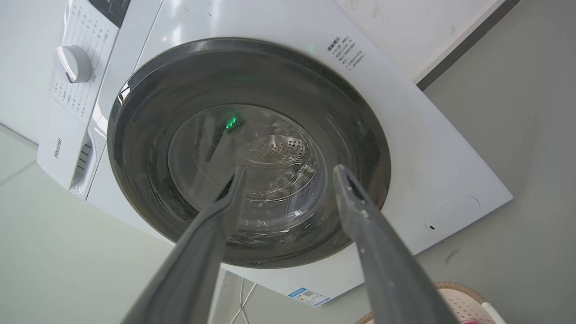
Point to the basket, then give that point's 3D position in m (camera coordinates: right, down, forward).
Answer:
(454,299), at (0.295, 0.245, 0.376)

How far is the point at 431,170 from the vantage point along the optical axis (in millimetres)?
411

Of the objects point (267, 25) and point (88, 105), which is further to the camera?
point (88, 105)

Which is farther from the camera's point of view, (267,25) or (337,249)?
(337,249)

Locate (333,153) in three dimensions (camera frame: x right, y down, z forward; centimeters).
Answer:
(7.8, -1.0, 37.1)

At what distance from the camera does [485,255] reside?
46.0cm

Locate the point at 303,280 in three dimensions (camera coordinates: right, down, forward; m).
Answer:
(0.050, 0.351, 0.644)

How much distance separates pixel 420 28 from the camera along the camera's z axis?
0.785 meters

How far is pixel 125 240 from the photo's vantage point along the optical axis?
3.631 ft

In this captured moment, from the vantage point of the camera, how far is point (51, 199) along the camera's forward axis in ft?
3.263

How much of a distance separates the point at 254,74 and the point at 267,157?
202 mm

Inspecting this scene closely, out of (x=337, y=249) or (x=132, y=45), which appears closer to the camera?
(x=132, y=45)

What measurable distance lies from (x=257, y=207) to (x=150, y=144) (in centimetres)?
26.6

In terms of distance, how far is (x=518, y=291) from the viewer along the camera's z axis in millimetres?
384

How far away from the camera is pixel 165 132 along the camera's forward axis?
15.13 inches

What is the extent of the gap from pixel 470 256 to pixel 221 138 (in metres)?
0.597

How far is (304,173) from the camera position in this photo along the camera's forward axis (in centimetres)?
47.7

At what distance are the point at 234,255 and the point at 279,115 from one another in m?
0.359
